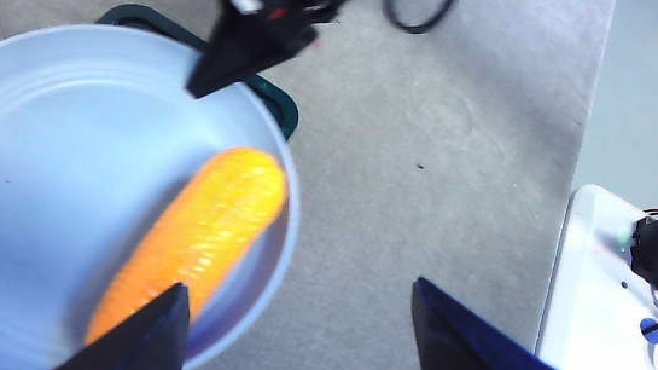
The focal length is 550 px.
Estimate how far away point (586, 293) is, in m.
0.430
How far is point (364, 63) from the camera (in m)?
0.478
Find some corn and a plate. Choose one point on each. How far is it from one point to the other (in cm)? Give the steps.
Corn: at (191, 237), depth ≈ 28.9 cm
Plate: at (17, 177), depth ≈ 31.7 cm
Offset in the image plane ≈ 11.0 cm
Depth offset = 31.7 - 28.9 = 2.8 cm
Straight-line distance = √(offset in the image plane² + depth offset²) = √(11.0² + 2.8²) = 11.4 cm
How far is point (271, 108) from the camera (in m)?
0.419
